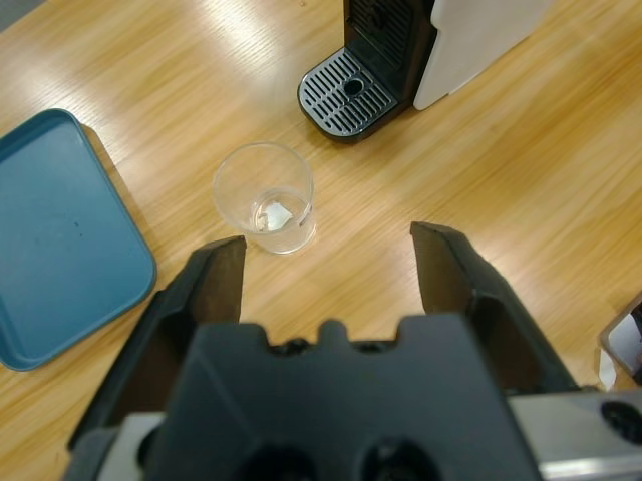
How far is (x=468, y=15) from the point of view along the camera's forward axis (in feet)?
0.686

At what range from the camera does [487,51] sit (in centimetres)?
27.9

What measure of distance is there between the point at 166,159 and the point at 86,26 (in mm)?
209

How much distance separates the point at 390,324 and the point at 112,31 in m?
0.447

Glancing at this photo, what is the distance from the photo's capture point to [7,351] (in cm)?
27.2

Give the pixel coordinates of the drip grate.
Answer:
(348, 94)

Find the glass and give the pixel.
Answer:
(266, 197)

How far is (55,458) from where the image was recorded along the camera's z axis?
10.22 inches

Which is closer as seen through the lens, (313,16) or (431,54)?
(431,54)

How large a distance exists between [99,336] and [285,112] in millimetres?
283

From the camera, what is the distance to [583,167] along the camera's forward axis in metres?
0.293

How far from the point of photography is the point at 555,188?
0.290 meters

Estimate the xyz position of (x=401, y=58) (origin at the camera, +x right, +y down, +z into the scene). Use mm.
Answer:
(59, -162, 239)

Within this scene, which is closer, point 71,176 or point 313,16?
point 71,176

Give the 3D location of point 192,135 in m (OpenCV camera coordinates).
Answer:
(-0.141, -0.129, 0.309)

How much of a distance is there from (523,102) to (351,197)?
20.6 cm

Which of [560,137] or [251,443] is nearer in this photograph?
[251,443]

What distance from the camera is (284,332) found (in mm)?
275

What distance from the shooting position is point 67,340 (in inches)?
10.84
